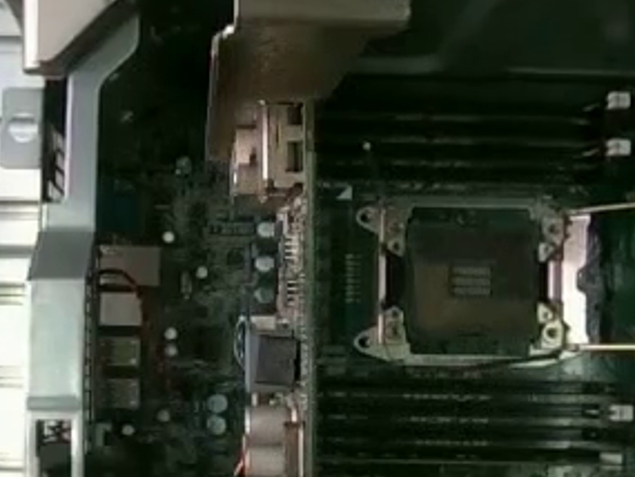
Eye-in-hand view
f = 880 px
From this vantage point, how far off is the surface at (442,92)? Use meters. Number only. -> 0.414
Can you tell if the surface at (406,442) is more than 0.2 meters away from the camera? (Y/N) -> Y.
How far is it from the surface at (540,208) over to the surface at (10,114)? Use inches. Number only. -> 9.6
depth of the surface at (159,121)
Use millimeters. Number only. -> 401
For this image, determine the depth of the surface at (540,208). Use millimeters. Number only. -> 409
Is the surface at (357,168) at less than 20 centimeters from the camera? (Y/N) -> N.
